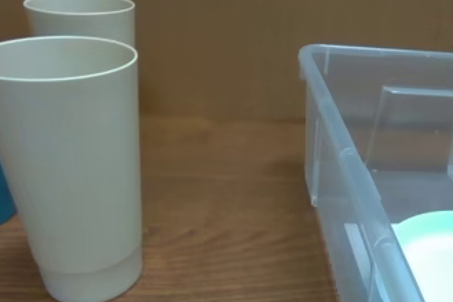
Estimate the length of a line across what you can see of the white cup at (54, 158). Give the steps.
Physical size ~ 17.6 cm
Opposite edges: (51, 38), (58, 300)
Size in pixels = sqrt((58 - 51)**2 + (300 - 38)**2) = 262 px
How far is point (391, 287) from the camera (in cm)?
17.0
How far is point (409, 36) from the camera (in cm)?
57.2
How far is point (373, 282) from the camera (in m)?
0.198
